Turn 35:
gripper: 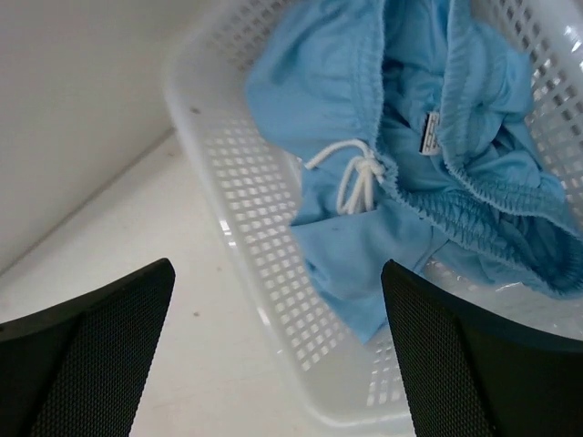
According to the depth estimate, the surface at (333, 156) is 33.2 centimetres from the camera.
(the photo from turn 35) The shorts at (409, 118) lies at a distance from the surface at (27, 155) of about 35.1 centimetres.
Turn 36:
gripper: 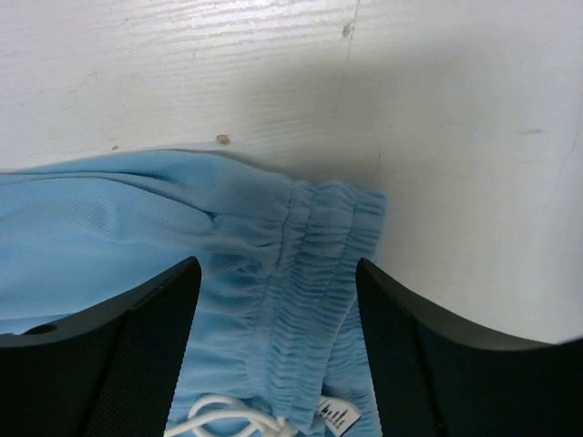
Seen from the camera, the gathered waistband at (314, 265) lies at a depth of 17.9 centimetres.
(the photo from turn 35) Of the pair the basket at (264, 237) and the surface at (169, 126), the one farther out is the surface at (169, 126).
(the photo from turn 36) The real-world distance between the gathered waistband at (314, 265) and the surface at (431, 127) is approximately 8.5 centimetres.
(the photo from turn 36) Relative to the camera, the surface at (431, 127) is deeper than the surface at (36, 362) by 11.1 centimetres.
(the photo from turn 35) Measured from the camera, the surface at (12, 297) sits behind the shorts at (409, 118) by 38.8 centimetres.
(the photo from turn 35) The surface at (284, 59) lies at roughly 30.5 centimetres from the camera.
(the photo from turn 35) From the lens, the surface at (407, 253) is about 28.9 centimetres away.
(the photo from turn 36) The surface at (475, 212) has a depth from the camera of 18.2 centimetres.
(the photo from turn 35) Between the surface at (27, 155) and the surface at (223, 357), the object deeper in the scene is the surface at (223, 357).
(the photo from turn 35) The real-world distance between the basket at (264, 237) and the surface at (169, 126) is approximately 20.0 centimetres.
